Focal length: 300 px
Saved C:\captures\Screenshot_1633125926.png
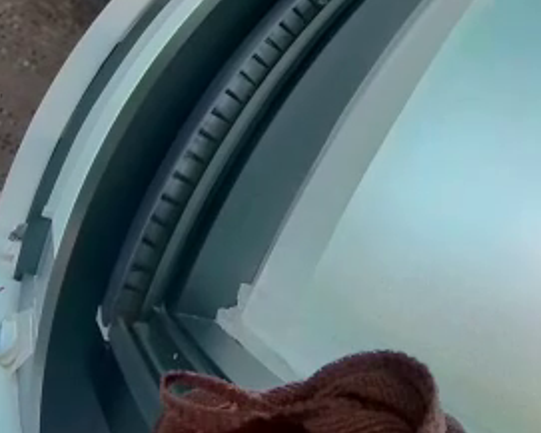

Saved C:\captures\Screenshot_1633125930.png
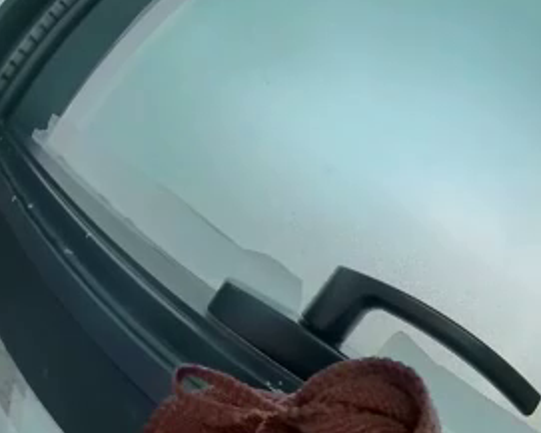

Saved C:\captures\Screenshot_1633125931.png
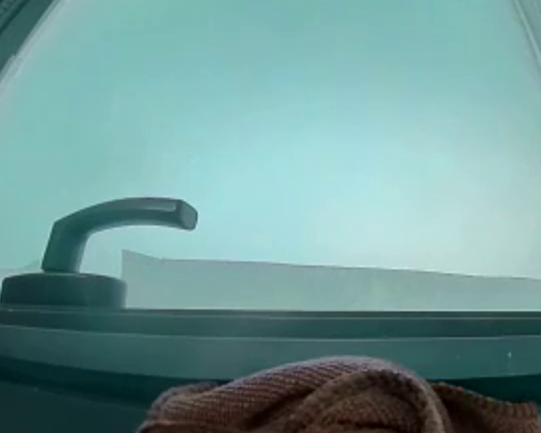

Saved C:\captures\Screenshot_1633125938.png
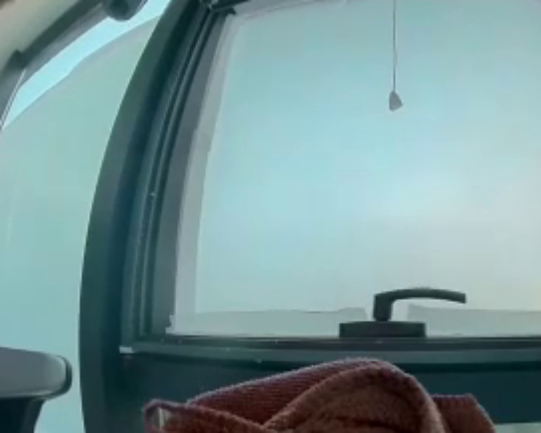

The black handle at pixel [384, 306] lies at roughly 36 centimetres from the camera.
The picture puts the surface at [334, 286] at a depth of 44 centimetres.
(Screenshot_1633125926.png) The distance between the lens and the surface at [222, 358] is 17 centimetres.
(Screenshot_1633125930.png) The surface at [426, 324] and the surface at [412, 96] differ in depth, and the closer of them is the surface at [426, 324].
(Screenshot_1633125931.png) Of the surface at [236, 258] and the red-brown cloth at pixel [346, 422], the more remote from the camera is the surface at [236, 258].
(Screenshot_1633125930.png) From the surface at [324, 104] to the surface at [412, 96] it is 6 centimetres.
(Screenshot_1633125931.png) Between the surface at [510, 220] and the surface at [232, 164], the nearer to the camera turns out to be the surface at [510, 220].
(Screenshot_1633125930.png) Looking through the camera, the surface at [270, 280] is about 19 centimetres away.
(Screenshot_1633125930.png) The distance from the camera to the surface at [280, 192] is 22 centimetres.
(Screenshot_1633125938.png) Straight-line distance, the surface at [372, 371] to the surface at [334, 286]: 37 centimetres.
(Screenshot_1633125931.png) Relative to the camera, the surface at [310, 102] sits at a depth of 25 centimetres.
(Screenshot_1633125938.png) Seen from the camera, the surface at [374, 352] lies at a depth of 32 centimetres.
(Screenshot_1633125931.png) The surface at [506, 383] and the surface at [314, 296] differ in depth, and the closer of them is the surface at [506, 383].
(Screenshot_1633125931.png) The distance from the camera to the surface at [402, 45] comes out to 26 centimetres.
